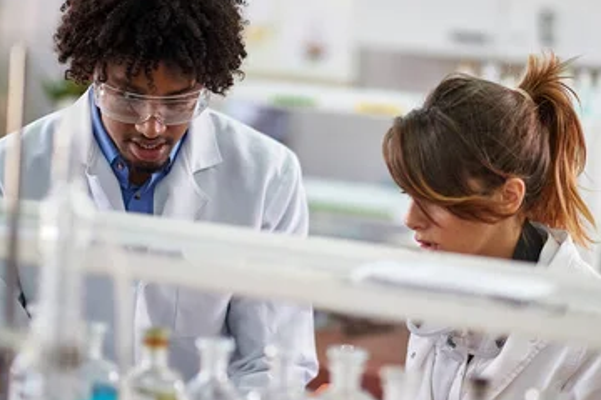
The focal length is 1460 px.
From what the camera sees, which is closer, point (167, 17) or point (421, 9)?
point (167, 17)

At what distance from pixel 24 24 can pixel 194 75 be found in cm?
425

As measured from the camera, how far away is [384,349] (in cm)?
455

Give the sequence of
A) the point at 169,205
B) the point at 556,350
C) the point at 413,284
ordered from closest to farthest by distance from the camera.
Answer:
the point at 413,284 → the point at 556,350 → the point at 169,205

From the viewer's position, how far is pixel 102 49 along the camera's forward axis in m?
2.71

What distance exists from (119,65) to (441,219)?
0.66 m

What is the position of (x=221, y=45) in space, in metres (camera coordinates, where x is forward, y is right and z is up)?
(2.79, -0.15, 0.29)

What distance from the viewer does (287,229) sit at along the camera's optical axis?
3058 mm

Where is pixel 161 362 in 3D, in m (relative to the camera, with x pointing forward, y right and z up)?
(1.83, -0.17, -0.20)

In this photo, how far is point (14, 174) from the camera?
5.54 feet

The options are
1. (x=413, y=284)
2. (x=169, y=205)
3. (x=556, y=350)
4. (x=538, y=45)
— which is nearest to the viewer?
(x=413, y=284)

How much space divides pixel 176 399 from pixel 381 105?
340 cm

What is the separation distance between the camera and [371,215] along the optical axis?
17.4ft

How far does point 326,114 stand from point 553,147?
3735mm

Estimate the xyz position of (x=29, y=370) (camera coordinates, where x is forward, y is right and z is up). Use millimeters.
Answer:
(1909, -352, -222)

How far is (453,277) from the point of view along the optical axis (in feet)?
5.79

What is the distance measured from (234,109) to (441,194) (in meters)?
3.74

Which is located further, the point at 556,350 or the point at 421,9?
the point at 421,9

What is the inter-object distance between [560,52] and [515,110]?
299 centimetres

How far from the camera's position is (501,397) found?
7.90 ft

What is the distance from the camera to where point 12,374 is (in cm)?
195

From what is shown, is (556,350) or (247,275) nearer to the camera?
(247,275)

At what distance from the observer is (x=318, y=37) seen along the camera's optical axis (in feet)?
20.6
